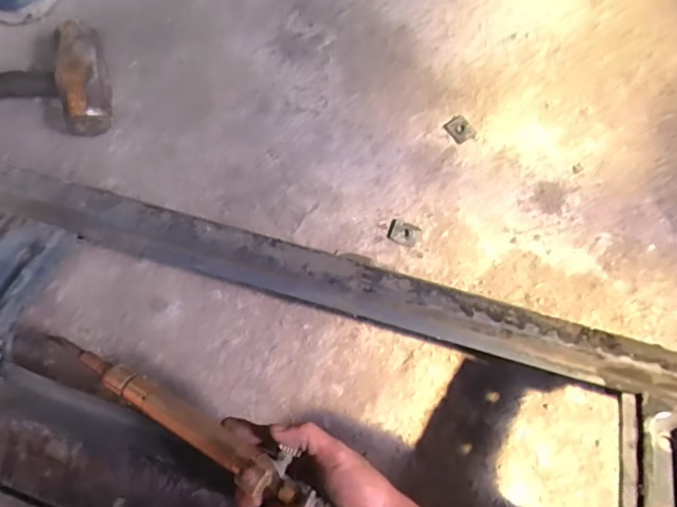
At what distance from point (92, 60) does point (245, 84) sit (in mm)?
210

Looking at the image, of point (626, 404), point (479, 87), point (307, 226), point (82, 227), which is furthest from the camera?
point (479, 87)

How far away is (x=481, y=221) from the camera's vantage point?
71.4cm

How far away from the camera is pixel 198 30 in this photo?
32.16 inches

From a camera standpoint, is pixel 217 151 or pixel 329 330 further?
pixel 217 151

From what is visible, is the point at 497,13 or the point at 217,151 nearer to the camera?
the point at 217,151

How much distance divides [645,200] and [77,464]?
2.413 ft

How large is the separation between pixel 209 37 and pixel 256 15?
0.08 m

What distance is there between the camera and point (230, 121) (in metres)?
0.76

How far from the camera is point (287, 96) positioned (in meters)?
0.78

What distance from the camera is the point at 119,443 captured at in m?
0.49

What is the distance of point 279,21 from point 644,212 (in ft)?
1.95

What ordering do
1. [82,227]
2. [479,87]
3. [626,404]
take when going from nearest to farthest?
1. [626,404]
2. [82,227]
3. [479,87]

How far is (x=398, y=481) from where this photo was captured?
61.3cm

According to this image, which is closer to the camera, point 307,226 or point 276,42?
point 307,226

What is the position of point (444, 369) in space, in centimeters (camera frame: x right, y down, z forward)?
(13.0, 14.2, 64.9)

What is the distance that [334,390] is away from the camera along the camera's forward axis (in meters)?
0.65

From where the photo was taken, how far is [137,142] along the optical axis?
0.75 meters

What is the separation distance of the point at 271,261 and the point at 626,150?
527 mm

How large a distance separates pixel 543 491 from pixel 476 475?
0.08 metres

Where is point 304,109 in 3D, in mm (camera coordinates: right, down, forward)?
(-50, -210, 772)

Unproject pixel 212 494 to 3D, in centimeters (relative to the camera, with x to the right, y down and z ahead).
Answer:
(-11.1, 21.3, 46.9)

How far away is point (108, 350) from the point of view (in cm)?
63.0
